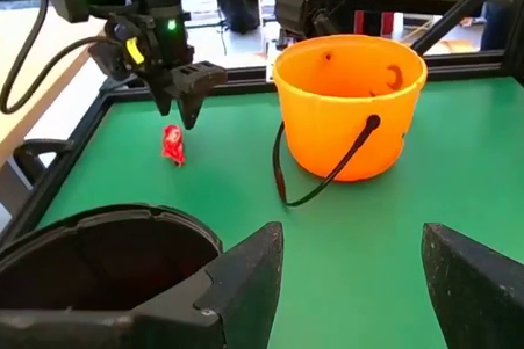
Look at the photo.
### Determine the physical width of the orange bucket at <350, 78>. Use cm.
14.8 cm

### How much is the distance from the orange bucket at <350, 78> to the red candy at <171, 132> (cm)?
26.9 cm

